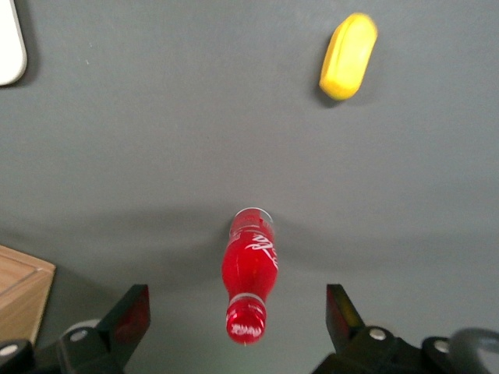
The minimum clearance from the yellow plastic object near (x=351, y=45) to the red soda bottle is 5.7 inches.
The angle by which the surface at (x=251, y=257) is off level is 63 degrees.
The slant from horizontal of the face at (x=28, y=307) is 85 degrees.
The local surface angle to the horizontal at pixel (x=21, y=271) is 89 degrees.
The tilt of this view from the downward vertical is 14 degrees.
